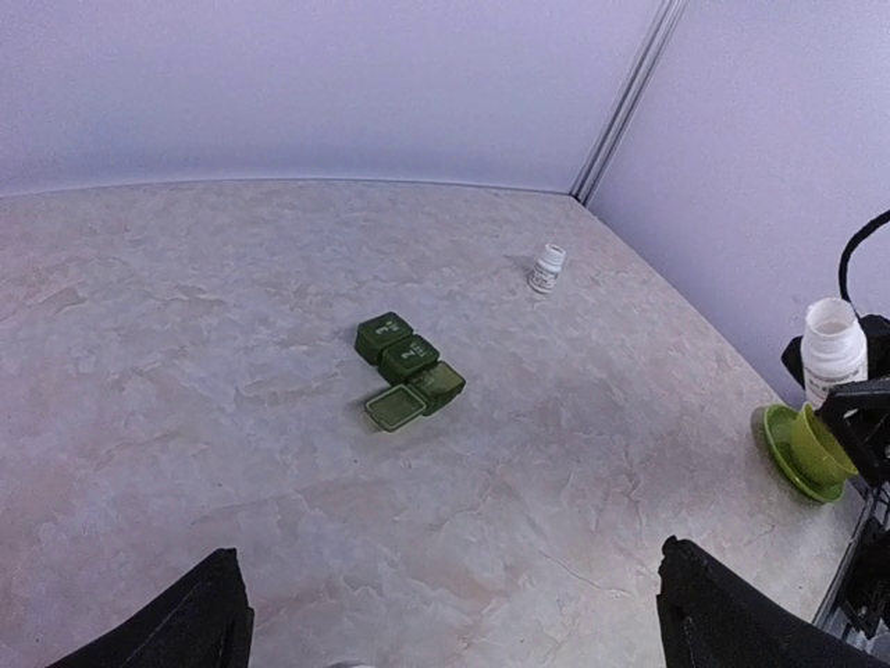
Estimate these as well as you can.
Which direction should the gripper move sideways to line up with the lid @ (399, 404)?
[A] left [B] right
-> [A]
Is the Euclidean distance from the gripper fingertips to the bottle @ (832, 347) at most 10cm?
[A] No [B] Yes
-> [A]
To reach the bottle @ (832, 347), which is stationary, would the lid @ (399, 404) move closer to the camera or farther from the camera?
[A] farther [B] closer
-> [B]
